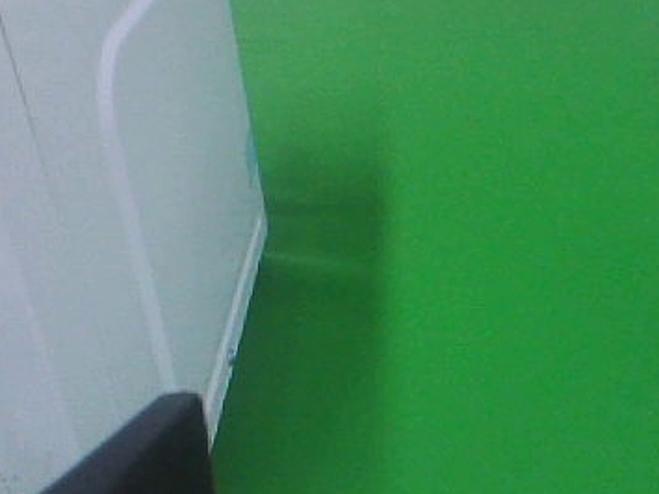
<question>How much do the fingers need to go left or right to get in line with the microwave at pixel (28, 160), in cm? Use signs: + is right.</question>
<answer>-11.0</answer>
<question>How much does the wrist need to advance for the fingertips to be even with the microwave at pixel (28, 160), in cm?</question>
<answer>13.5</answer>
